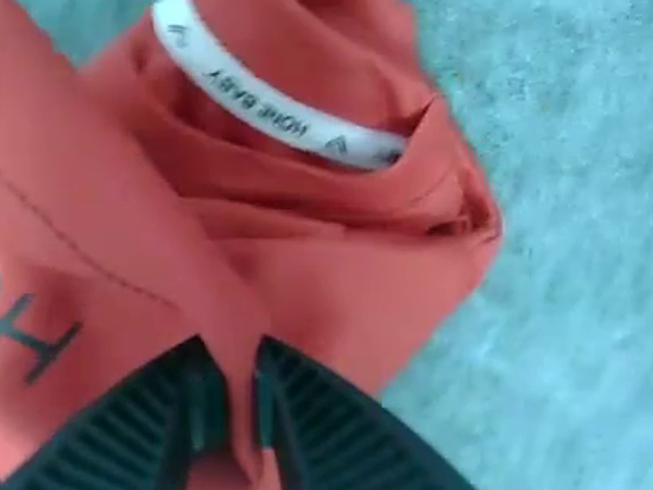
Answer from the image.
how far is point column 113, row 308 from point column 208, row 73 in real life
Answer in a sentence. That's roughly 0.051 m.
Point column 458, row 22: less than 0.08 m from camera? No.
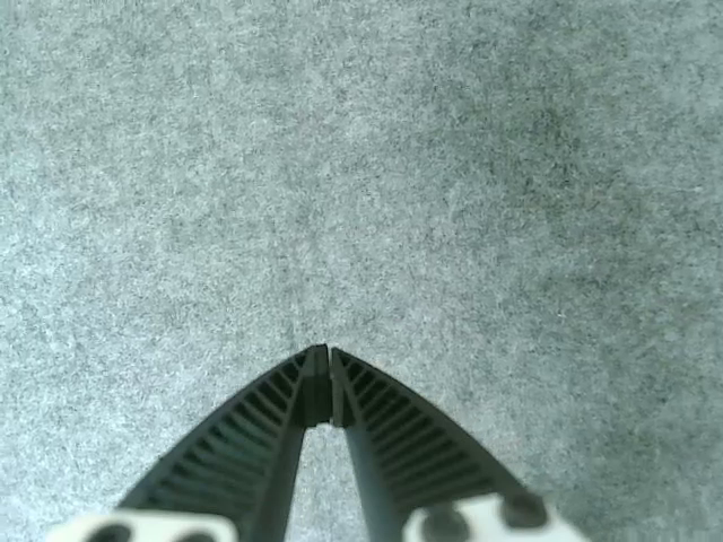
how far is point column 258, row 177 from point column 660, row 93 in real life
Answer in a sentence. That's roughly 0.203 m.
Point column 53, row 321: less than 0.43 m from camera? Yes.
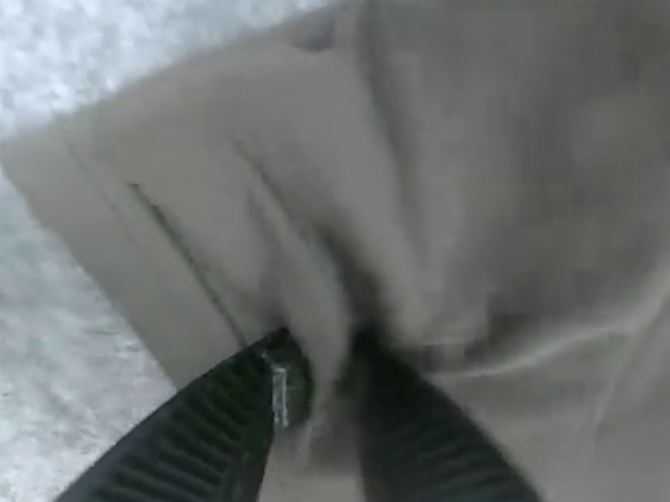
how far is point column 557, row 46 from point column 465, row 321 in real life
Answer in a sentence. That's roughly 0.051 m.
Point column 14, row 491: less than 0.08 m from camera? No.
